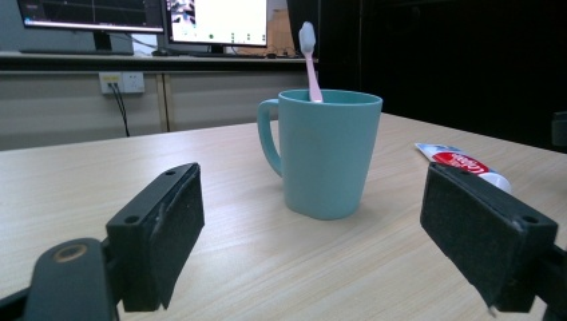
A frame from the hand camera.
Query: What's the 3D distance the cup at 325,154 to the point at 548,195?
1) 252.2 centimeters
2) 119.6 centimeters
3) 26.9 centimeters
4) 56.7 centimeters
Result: 3
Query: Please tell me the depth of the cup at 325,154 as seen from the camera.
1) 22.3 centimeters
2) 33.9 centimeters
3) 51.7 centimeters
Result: 1
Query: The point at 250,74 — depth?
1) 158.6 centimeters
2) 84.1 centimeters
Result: 1
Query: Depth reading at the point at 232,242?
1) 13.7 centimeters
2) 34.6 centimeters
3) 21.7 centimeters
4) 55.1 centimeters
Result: 3
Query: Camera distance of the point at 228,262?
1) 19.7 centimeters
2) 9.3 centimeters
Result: 1
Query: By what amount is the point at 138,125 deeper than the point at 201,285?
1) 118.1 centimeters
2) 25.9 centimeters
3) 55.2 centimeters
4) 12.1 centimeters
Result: 1
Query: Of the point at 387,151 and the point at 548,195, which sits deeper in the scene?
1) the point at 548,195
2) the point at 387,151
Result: 2
